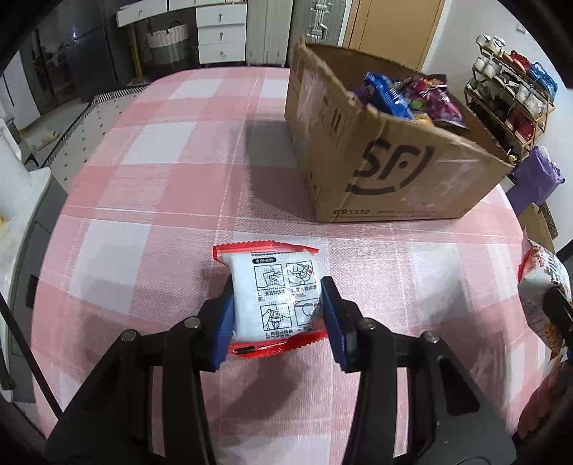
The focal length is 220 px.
In terms of distance to the camera, which is greater: the pink checked tablecloth near (161, 172) or the open SF cardboard box near (387, 172)? The pink checked tablecloth.
Relative to the camera, is the point at (244, 341) farther off than the point at (259, 366)? True or false? False.
camera to the point at (322, 308) distance pls
Give it in mm. Roughly is fine. 102 millimetres.
Can you tell how much farther the camera is from the point at (326, 48) than from the point at (218, 353) in mm? Roughly is fine. 142 millimetres.
